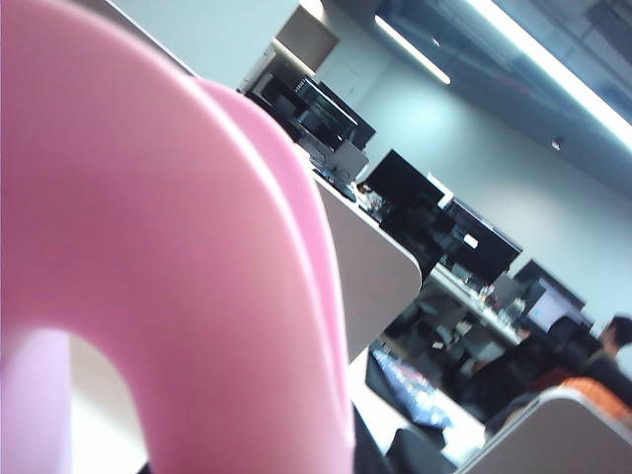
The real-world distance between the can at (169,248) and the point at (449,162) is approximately 5.40 m.
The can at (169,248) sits 0.07 m from the camera.
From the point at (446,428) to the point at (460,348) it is 2.12 m.
